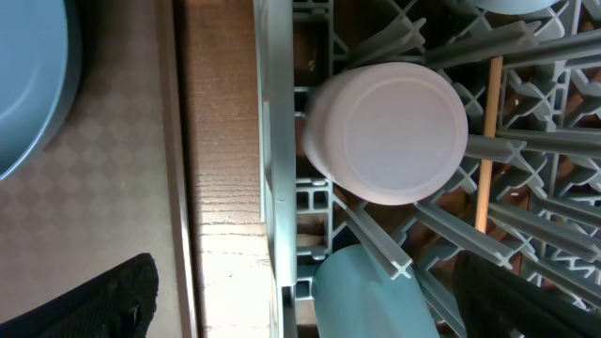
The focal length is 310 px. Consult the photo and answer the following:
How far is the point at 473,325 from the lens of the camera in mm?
86

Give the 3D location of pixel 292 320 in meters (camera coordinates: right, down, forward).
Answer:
(-0.002, 0.070, 0.138)

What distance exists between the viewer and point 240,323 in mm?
240

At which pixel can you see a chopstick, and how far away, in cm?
[490,105], 20.0 cm

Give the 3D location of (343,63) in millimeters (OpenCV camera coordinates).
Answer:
(29, -65, 191)

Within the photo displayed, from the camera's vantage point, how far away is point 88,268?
0.706ft

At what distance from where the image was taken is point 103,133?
20.0 centimetres

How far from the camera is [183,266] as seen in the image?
0.221 meters

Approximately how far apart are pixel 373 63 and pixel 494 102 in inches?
3.70

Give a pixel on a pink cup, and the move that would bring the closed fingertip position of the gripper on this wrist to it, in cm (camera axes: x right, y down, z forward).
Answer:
[390, 131], offset (3.5, -4.8, 2.2)

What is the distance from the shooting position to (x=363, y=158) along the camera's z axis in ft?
0.386

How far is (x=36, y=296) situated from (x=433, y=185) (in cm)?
27.0

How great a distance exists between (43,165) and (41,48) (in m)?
0.074

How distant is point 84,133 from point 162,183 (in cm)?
5.9

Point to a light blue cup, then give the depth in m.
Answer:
[376,291], 0.167 m

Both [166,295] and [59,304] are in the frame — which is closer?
[59,304]

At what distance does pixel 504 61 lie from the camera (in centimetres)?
19.8

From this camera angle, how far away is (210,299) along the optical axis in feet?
0.765

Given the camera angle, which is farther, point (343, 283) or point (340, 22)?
point (340, 22)
